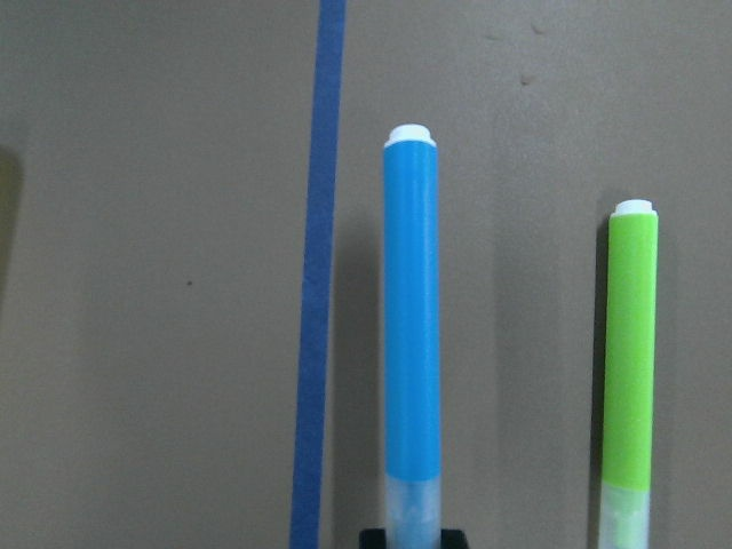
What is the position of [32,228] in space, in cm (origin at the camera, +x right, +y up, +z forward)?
(-12.2, 1.6, 19.3)

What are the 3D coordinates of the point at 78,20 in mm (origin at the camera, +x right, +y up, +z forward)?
(-111, 97, 202)

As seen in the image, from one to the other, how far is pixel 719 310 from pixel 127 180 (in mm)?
221

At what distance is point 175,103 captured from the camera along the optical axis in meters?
0.198

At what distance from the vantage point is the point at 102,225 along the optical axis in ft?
0.632

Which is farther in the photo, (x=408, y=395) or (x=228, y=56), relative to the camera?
(x=228, y=56)

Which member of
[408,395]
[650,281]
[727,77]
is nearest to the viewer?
[408,395]

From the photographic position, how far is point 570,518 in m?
0.182

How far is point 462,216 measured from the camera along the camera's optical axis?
19.3 cm

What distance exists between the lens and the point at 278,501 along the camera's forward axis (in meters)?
0.182

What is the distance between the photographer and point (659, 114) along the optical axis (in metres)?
0.198

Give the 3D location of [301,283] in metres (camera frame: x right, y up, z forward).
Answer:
(-0.023, -0.004, 0.191)

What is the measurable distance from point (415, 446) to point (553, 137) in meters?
0.126

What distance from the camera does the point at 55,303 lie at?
190 millimetres

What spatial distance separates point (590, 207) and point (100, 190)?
0.181 meters

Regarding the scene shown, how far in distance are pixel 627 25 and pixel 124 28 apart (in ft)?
0.632

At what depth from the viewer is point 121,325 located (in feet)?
0.619

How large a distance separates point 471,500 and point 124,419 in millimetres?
124

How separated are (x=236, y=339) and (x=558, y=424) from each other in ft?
0.386

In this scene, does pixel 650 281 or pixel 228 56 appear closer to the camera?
pixel 650 281

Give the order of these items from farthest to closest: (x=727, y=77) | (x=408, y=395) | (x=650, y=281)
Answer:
(x=727, y=77), (x=650, y=281), (x=408, y=395)

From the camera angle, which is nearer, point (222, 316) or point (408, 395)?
point (408, 395)

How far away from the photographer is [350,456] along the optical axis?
0.603ft
